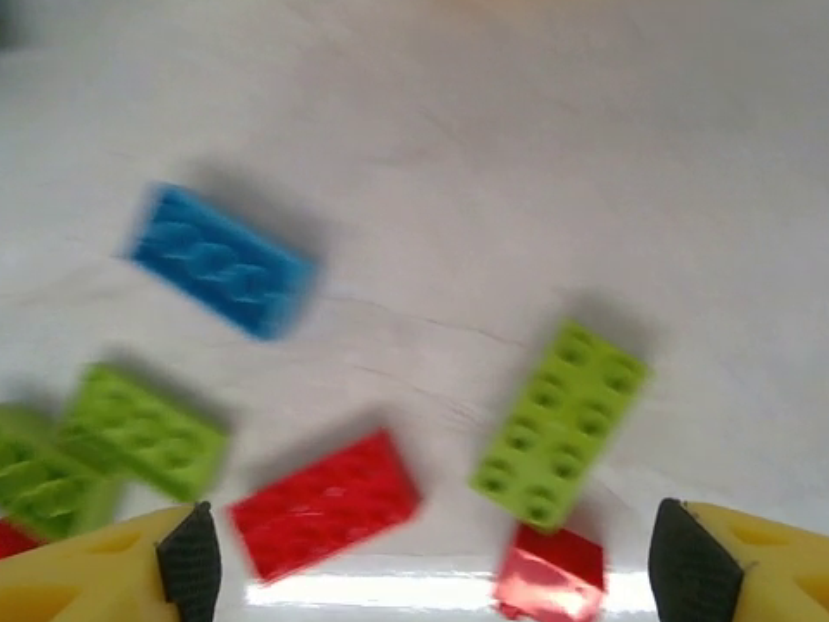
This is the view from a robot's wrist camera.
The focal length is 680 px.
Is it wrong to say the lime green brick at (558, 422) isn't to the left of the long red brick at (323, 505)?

no

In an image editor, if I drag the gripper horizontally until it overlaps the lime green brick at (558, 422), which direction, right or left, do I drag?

right

